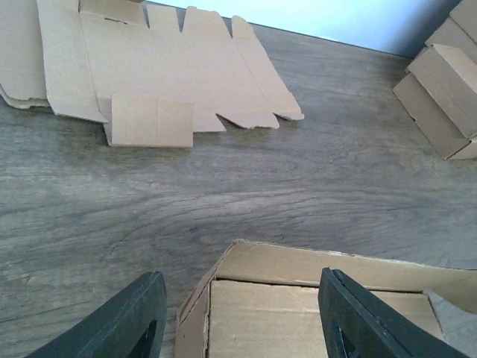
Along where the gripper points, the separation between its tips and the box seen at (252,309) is two inches.
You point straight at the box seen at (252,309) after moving zero inches to the right and three inches down.
